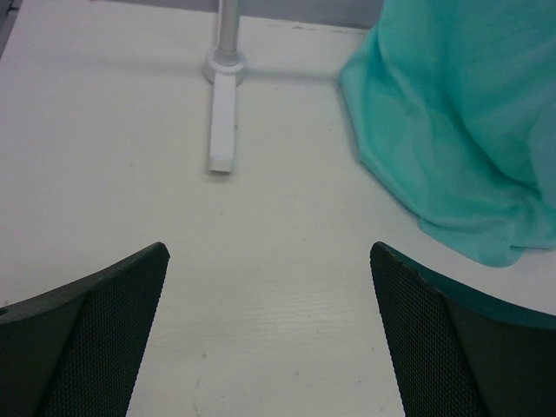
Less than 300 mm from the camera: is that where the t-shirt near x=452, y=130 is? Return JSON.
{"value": false}
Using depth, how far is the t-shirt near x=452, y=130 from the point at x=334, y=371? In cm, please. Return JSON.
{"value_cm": 38}
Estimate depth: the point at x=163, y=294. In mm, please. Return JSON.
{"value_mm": 345}
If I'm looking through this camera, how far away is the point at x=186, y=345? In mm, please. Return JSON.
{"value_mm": 328}
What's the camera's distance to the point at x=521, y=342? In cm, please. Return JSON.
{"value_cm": 6}
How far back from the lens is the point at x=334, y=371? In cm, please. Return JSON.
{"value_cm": 34}
